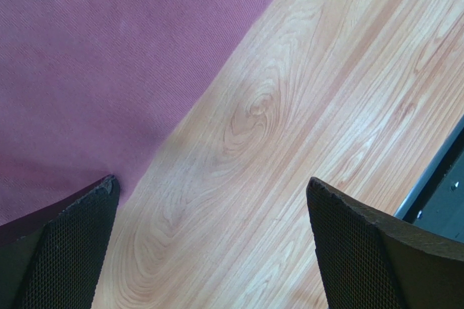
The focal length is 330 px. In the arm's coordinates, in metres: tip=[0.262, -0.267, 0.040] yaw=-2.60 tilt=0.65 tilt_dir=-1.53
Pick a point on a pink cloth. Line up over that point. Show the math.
Pink cloth: pixel (58, 57)
Going straight down, the gripper lands at: (190, 161)
Gap right in the picture ≈ -0.059 m
Gap up in the picture ≈ 0.057 m
Picture right, in the arm's axes = (cos(yaw), sin(yaw)) = (cos(-2.60), sin(-2.60)) = (-0.857, -0.516)
Picture up, in the arm's axes = (-sin(yaw), cos(yaw)) = (0.516, -0.857)
Move = gap right × picture right + gap up × picture up = -0.059 × (-0.857, -0.516) + 0.057 × (0.516, -0.857) = (0.080, -0.018) m
New position = tip + move = (0.262, -0.267) + (0.080, -0.018) = (0.342, -0.285) m
Distance to move = √(0.080² + (-0.018)²) = 0.082 m
Lined up already (within 0.02 m)? 0.082 ≥ 0.02, so no
